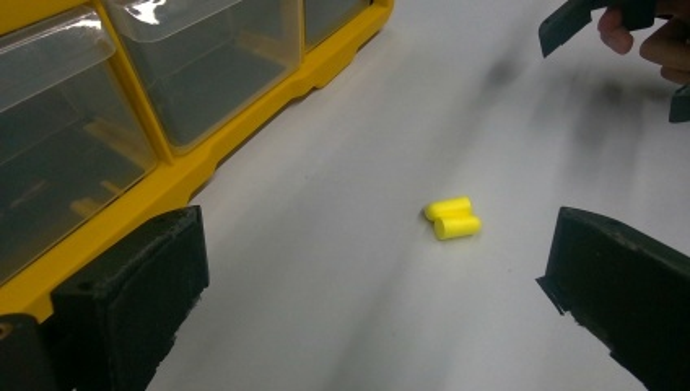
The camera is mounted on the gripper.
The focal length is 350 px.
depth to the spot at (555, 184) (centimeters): 23
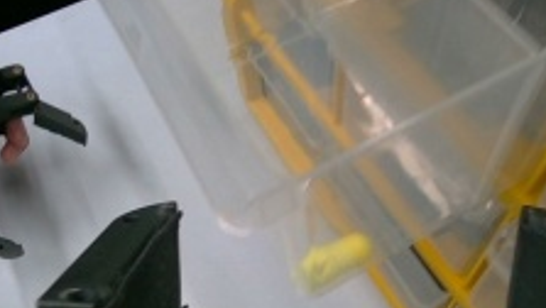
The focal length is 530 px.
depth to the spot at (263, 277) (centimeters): 40
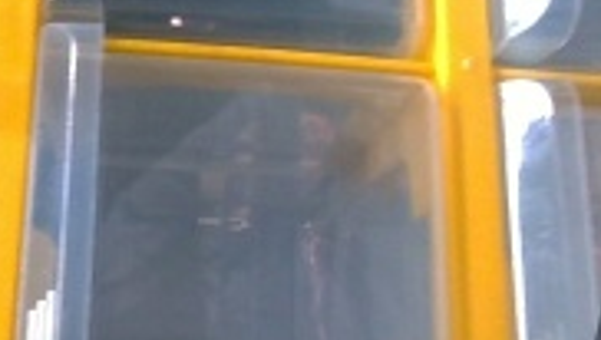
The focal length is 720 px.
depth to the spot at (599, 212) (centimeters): 17
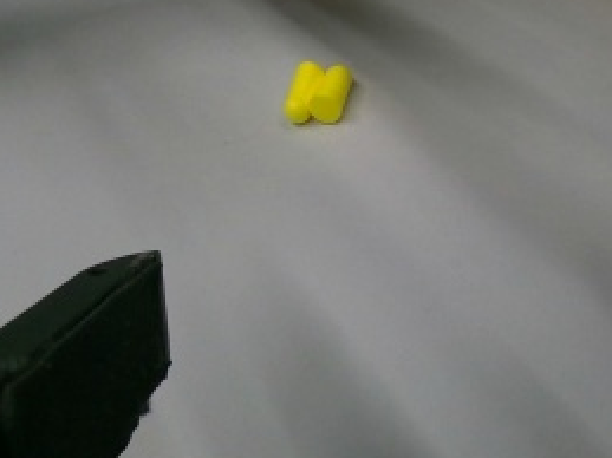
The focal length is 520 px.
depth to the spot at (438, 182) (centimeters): 17
